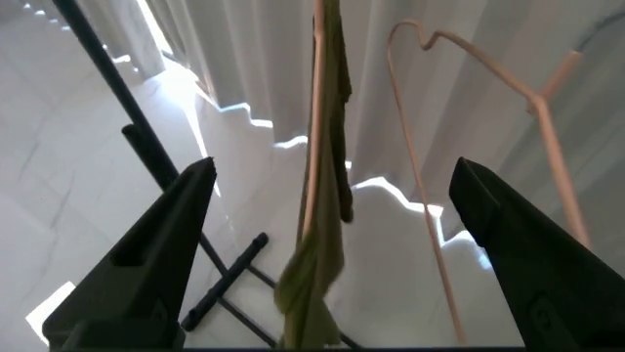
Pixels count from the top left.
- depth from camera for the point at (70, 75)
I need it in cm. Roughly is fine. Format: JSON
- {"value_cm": 178}
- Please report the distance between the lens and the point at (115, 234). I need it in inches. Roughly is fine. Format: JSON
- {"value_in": 48}
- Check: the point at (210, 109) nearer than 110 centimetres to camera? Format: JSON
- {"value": false}
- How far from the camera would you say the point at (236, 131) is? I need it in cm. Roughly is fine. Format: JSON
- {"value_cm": 152}
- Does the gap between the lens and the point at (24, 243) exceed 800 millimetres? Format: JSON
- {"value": true}
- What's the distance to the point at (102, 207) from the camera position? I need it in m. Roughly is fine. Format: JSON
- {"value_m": 1.28}
